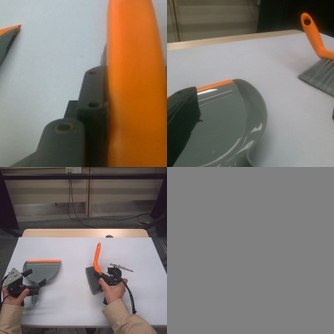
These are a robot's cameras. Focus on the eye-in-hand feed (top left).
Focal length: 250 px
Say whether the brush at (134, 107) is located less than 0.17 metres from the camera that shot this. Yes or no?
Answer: Yes.
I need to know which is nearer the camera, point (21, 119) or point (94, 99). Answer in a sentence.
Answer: That's point (94, 99).
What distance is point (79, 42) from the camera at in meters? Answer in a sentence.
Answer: The camera is 0.210 metres from point (79, 42).
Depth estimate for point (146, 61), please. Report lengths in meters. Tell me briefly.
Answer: 0.086 metres from the camera.
